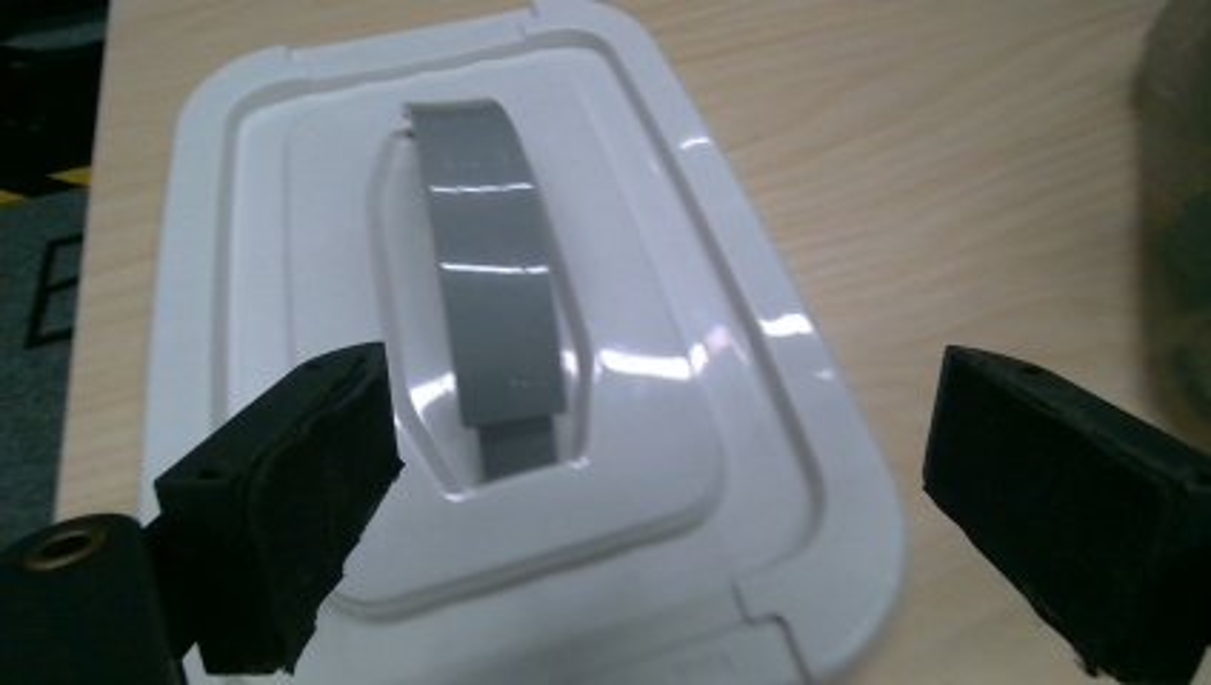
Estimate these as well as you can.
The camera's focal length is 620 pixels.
What size is the grey handle at pixel (x=492, y=306) along its longest edge?
Answer:
about 9.4 cm
Where along the depth axis is the grey handle at pixel (x=492, y=306), counting from the camera?
Answer:
about 13.8 cm
Any idea how wide the grey handle at pixel (x=492, y=306) is?
Answer:
about 2.5 cm
